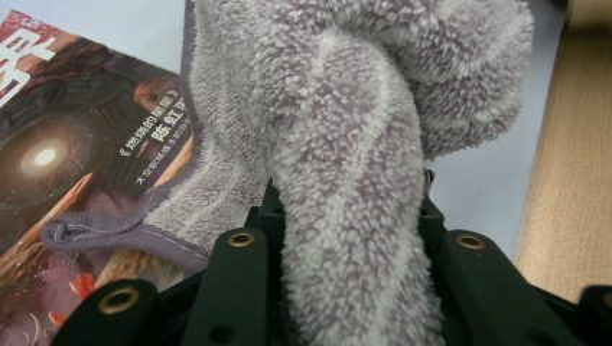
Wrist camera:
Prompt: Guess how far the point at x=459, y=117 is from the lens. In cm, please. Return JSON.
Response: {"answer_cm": 8.3}

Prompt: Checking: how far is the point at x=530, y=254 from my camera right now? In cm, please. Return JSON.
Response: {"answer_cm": 10.9}

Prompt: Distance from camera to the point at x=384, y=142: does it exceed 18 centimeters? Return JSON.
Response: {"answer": false}

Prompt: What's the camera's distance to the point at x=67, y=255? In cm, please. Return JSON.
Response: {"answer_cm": 11.5}

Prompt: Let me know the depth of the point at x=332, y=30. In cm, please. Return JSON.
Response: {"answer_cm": 7.8}

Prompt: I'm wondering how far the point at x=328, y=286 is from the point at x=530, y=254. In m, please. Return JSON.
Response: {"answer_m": 0.088}

